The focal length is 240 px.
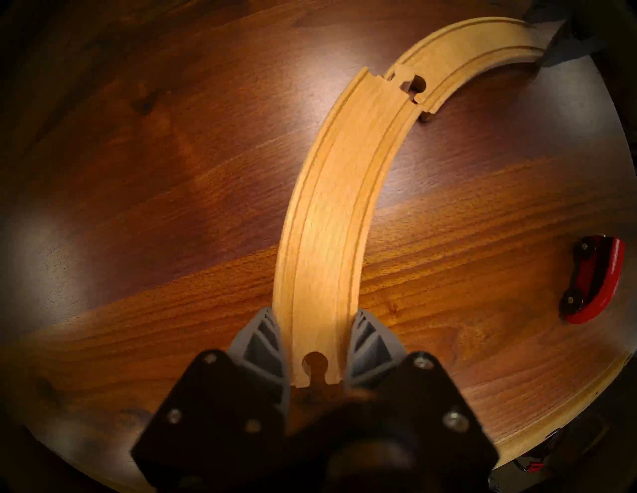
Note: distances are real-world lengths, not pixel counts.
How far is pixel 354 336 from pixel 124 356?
0.18m

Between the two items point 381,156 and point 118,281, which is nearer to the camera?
point 381,156

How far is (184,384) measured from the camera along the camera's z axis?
0.07m

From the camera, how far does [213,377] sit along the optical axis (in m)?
0.07

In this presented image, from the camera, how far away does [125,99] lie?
0.494 ft

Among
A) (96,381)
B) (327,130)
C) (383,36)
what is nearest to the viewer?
(327,130)

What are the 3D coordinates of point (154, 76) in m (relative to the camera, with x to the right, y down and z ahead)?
(-0.121, -0.126, 0.149)

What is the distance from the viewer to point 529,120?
0.15m

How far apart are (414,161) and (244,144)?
110 mm

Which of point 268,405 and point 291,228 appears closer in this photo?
point 268,405

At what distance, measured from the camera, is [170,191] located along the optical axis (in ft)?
0.51

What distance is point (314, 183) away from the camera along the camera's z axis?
4.89 inches

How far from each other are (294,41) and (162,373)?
25.7 centimetres

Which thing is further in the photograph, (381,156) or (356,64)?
(356,64)

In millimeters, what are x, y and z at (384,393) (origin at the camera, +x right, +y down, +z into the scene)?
(19, 41, 65)

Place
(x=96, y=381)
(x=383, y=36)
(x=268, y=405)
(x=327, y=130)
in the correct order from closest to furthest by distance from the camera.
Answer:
(x=268, y=405) < (x=327, y=130) < (x=383, y=36) < (x=96, y=381)

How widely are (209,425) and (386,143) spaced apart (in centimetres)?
13.7

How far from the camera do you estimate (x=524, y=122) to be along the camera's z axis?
5.77 inches

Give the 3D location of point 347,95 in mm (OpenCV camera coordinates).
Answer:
(16, -81, 122)

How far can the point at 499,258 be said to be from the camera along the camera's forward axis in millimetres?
153

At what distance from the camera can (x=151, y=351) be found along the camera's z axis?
162mm

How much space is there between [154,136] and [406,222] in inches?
7.17

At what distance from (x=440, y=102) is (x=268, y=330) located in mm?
163
